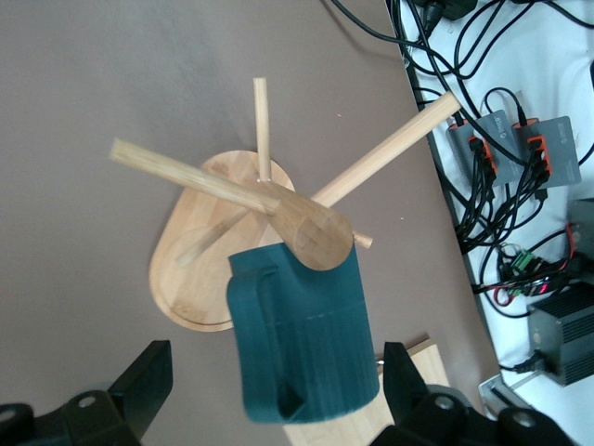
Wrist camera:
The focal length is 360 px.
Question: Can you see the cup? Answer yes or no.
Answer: Yes

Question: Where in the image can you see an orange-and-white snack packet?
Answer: Not in this picture

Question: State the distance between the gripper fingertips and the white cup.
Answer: Can't see any white cup

